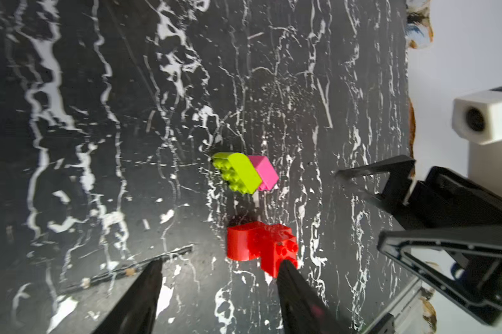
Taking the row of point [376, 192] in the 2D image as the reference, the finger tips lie below it.
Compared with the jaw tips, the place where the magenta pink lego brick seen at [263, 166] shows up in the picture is higher.
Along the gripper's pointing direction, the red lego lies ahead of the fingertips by 0.104 m.
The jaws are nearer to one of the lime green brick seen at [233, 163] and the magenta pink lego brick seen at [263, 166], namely the lime green brick.
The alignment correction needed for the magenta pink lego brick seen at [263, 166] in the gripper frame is 0.045 m to the right and 0.027 m down.
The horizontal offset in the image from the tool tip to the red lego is 0.039 m to the right.
